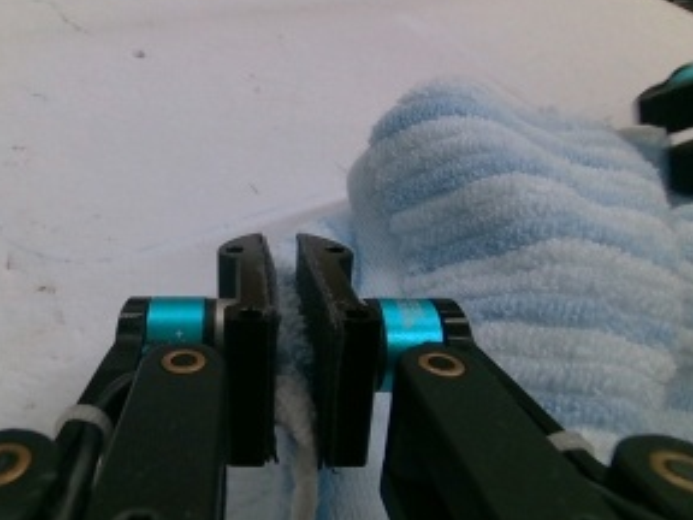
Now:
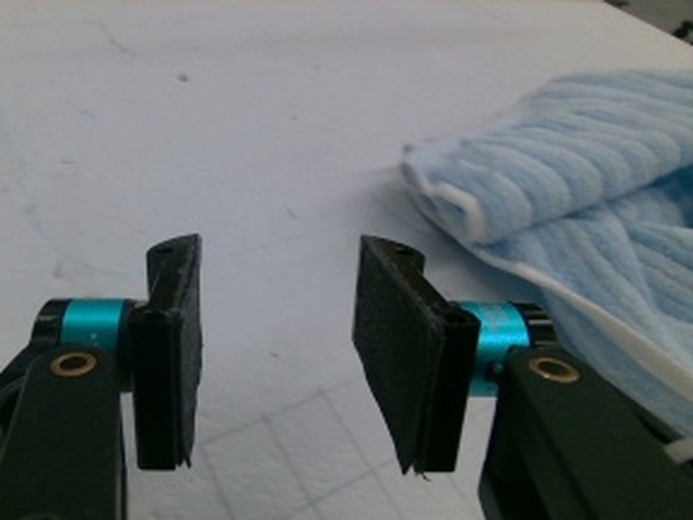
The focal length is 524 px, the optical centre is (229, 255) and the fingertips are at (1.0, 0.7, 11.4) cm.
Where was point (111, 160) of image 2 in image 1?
[66, 143]
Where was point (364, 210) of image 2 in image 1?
[329, 182]
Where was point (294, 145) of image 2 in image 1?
[257, 119]
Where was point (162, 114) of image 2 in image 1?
[118, 93]
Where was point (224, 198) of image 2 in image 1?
[185, 177]
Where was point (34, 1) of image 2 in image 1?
out of view
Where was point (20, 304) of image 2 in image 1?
out of view
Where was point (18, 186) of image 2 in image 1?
out of view
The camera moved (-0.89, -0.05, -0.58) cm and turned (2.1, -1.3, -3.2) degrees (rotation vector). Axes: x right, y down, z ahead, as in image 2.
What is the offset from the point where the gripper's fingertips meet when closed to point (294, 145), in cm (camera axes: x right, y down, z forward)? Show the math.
Match in image 1: (257, 119)
Lens distortion: small
Without the rotation = (257, 119) rotated by (-2.1, 1.3, 3.2) degrees = (276, 141)
Disparity in x = 276 - 294 = -18 px
Pixels from centre = 276 - 229 = 47 px
Depth = (focal length × move right - pixels from centre × move ahead) / disparity = (524 × (-0.89) - 47 × (-0.58)) / (-18) = (-466.36 - (-27.26)) / (-18) = -439.1 / (-18) = 24.4 cm
Right of the camera = (x - centre x) × depth / focal length = (294 - 229) × 24.4 / 524 = 3.0 cm
Down from the camera = (y - centre y) × depth / focal length = (145 - 255) × 24.4 / 524 = -5.1 cm
From the fingertips = (right, down, depth) - fingertips = (3.0, -5.1, 24.4) - (1.0, 0.7, 11.4) = (2.0, -5.8, 13.0) cm
Between the fingers? no
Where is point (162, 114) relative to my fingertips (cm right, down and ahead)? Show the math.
Match in image 1: (118, 93)
Lens distortion: small
Without the rotation = (118, 93) rotated by (-2.1, 1.3, 3.2) degrees = (140, 109)
Disparity in x = 140 - 162 = -22 px
Pixels from centre = 140 - 229 = -89 px
Depth = (focal length × move right - pixels from centre × move ahead) / disparity = (524 × (-0.89) - (-89) × (-0.58)) / (-22) = (-466.36 - 51.62) / (-22) = -517.98 / (-22) = 23.5 cm
Right of the camera = (x - centre x) × depth / focal length = (162 - 229) × 23.5 / 524 = -3.0 cm
Down from the camera = (y - centre y) × depth / focal length = (114 - 255) × 23.5 / 524 = -6.3 cm
From the fingertips = (right, down, depth) - fingertips = (-3.0, -6.3, 23.5) - (1.0, 0.7, 11.4) = (-4.0, -7.0, 12.1) cm
Between the fingers? no
